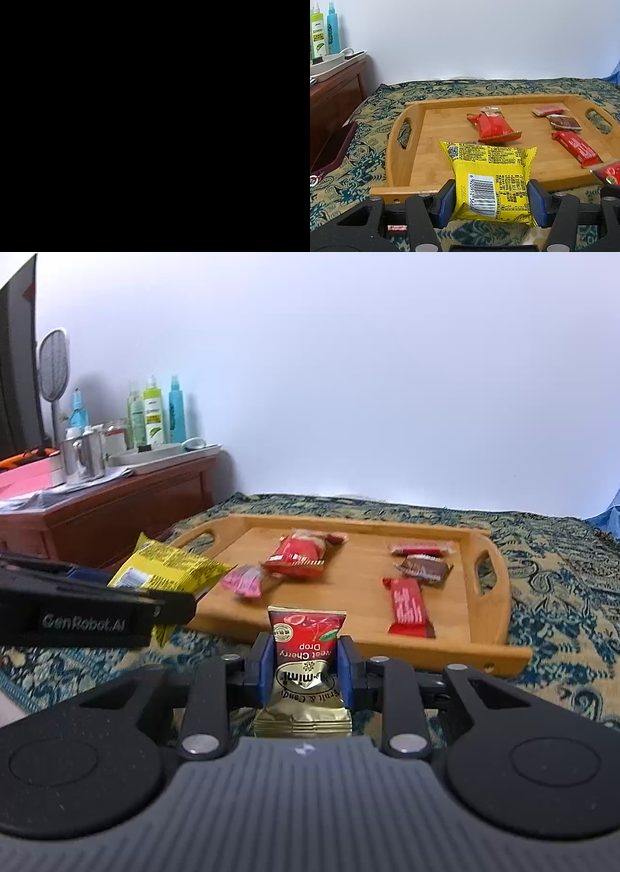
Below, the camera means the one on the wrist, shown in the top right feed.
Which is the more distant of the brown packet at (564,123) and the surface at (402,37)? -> surface at (402,37)
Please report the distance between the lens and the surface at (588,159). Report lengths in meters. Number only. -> 0.270
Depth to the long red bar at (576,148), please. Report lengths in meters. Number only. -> 0.290
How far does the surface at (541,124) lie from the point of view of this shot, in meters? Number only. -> 0.385
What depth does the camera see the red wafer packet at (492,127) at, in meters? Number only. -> 0.321
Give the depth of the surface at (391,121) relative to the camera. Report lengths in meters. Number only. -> 0.446
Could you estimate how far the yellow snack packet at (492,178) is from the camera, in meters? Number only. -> 0.147
